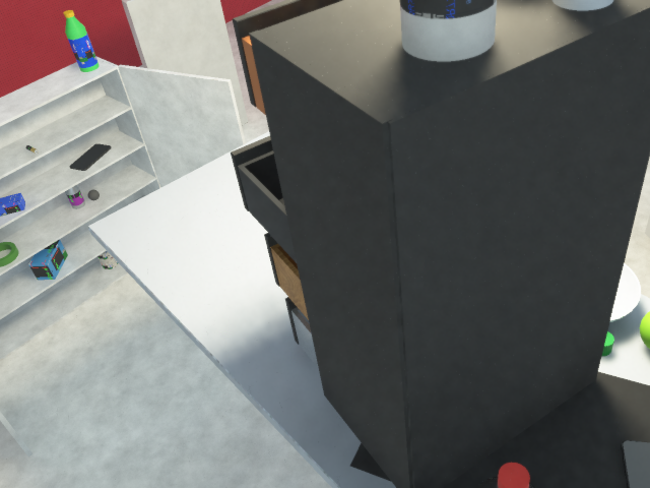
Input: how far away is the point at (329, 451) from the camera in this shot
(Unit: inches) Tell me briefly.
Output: Looks like 40.9 in.
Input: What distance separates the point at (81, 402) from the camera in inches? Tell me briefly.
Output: Around 85.3 in.
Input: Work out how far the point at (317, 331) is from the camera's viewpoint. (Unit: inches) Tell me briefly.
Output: Looks like 38.6 in.
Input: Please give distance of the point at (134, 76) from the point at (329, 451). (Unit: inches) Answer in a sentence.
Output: They're about 63.6 in apart.
